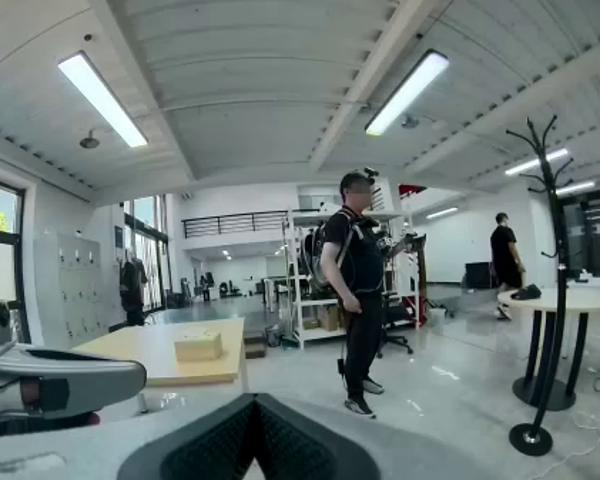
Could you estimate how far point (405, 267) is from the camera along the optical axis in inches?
130.93

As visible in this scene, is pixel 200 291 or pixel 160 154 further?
pixel 200 291

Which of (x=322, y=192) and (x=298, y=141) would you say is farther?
(x=322, y=192)

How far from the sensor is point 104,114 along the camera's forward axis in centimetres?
124.9

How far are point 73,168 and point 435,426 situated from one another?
4.605 meters

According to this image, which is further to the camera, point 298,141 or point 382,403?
point 298,141

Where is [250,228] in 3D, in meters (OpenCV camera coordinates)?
(-1.114, -0.278, 4.856)

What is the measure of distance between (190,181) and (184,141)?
0.765 meters

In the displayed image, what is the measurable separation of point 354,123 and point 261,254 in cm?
351.0

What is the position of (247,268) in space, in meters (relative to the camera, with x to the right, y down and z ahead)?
(-1.246, 0.662, 5.017)

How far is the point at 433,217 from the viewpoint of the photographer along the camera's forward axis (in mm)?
5193

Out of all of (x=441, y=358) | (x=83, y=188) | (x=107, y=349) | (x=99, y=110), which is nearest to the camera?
(x=107, y=349)

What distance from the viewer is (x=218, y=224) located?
15.373 ft

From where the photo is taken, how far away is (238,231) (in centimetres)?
478.0

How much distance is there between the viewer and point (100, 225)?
2.802 metres

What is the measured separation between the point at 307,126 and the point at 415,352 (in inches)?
116.66

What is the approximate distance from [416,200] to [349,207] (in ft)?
14.613

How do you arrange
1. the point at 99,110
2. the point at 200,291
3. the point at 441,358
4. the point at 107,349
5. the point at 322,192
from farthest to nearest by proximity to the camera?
the point at 322,192
the point at 200,291
the point at 441,358
the point at 99,110
the point at 107,349

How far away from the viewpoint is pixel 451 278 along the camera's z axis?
4.631 meters

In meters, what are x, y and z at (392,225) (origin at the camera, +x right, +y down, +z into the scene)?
(1.527, -0.264, 3.601)

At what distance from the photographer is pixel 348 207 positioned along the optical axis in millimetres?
1440

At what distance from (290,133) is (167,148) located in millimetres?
1570

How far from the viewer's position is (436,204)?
15.384 feet
